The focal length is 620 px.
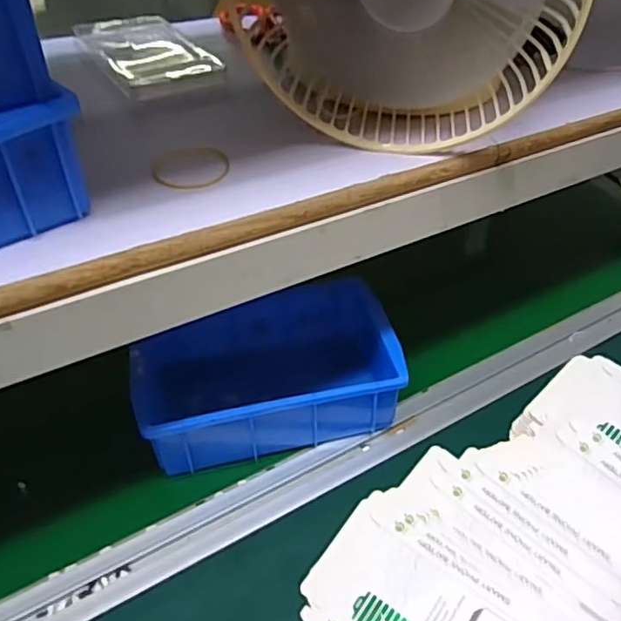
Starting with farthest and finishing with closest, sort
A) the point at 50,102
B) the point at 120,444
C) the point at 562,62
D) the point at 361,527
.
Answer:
1. the point at 120,444
2. the point at 361,527
3. the point at 562,62
4. the point at 50,102

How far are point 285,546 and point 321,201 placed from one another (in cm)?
24.0

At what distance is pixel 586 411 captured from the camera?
1.455 feet

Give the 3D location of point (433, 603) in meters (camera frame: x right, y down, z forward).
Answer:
(0.082, 0.186, 0.385)

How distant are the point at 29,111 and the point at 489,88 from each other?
0.26 meters

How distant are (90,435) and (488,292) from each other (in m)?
0.50

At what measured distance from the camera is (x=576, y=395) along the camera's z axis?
45.4 centimetres

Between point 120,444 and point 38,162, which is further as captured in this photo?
point 120,444

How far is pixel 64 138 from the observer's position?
305 millimetres

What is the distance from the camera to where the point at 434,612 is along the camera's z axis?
38.1cm

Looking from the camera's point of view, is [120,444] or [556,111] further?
[120,444]

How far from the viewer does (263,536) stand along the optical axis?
0.44m

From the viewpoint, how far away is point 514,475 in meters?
0.42

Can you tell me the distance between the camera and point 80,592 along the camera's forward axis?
0.42 metres

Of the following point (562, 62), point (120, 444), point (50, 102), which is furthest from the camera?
point (120, 444)

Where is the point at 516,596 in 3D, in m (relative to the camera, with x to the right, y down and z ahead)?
(0.133, 0.180, 0.375)

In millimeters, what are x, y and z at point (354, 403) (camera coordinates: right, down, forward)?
(38, 71, 473)

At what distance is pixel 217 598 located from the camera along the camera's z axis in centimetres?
41.4

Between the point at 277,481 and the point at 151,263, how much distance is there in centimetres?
22.5

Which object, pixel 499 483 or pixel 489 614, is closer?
pixel 489 614

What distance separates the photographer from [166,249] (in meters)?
0.32

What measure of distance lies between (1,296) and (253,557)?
0.791 ft

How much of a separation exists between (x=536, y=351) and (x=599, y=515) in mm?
208
